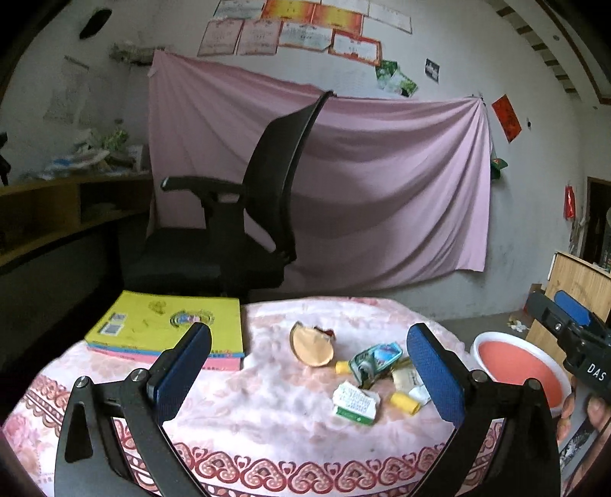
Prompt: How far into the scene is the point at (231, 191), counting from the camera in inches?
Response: 16.1 in

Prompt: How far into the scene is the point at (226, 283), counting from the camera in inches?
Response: 19.0 in

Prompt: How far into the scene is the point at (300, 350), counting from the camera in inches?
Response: 9.8 in

